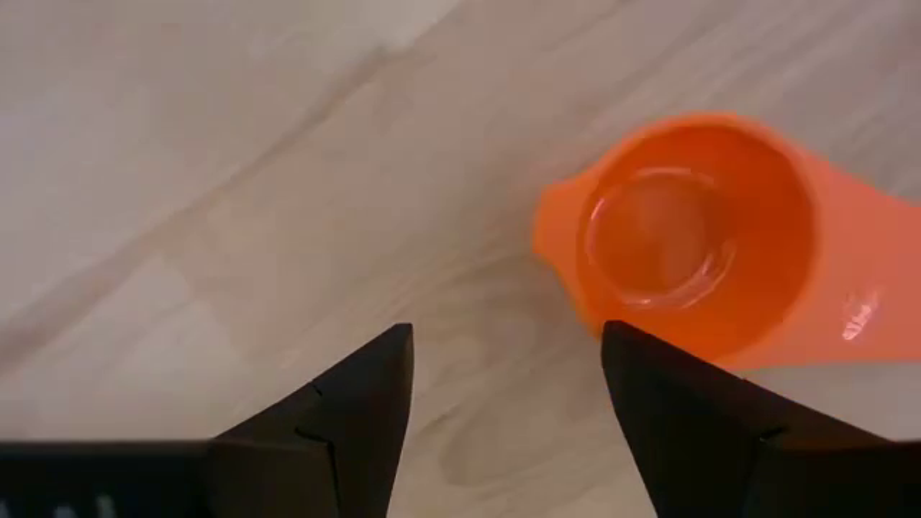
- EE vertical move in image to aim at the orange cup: up
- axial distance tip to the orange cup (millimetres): 28
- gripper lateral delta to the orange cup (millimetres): 60 to the right
